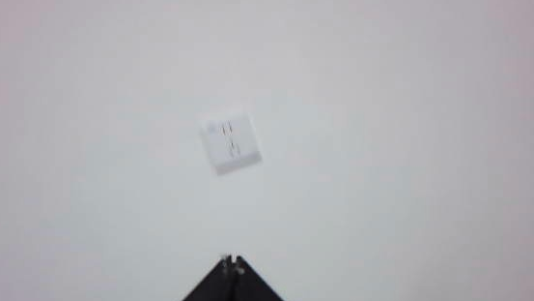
Depth estimate for the socket located at (231, 141), please. (Unit: inches)
Answer:
about 29.1 in
What's the actual width across the socket located at (231, 141)? (Unit: inches)
Answer:
about 3.4 in
